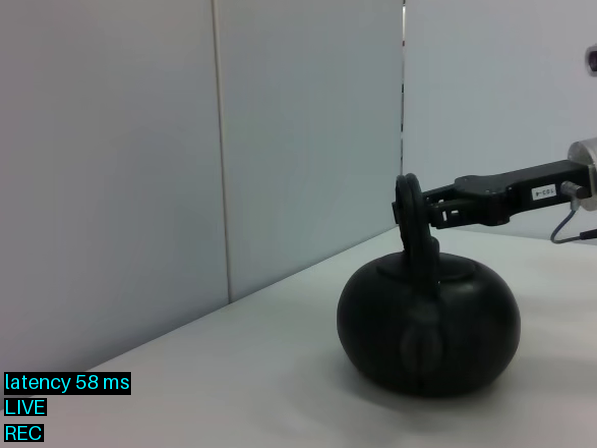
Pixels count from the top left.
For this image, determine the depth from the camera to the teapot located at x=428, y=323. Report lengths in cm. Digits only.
41.6
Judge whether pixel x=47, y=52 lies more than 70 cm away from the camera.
Nope.
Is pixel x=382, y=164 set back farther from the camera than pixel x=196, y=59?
Yep.
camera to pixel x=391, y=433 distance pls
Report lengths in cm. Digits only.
40.3
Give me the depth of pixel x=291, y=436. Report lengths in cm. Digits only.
40.3
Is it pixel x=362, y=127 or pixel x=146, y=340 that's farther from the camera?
pixel x=362, y=127
